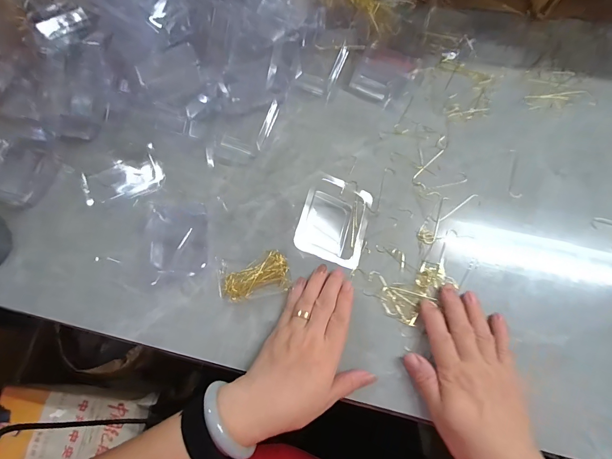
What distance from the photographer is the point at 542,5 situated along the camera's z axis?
0.507 meters

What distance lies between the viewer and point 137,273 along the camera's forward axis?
1.239ft

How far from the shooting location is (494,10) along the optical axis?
0.527 metres

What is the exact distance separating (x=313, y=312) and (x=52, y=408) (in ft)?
1.847

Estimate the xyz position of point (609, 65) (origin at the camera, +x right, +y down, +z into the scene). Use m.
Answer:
(0.409, -0.219, 0.499)

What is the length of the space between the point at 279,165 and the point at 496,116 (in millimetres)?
280

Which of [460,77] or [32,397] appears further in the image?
[32,397]

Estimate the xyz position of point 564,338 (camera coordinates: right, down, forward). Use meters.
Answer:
(0.263, 0.113, 0.357)

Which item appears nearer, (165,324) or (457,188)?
(165,324)

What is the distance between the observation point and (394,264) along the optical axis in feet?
1.256

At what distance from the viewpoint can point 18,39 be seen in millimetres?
433

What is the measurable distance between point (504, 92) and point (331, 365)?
1.347ft

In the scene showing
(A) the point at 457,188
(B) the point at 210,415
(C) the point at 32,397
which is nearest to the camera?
(B) the point at 210,415

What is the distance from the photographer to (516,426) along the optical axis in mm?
291

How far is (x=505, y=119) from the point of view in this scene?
1.498ft

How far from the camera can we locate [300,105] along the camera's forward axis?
18.58 inches

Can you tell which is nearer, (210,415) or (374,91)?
(210,415)

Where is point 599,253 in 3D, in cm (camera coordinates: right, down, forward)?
(32.2, 2.8, 39.3)

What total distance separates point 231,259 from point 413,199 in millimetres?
223

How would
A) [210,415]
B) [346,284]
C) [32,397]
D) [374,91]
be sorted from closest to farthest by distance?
[210,415], [346,284], [374,91], [32,397]

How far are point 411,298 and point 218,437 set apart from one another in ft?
0.746

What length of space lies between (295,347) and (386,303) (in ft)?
0.366

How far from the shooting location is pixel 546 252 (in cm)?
39.4
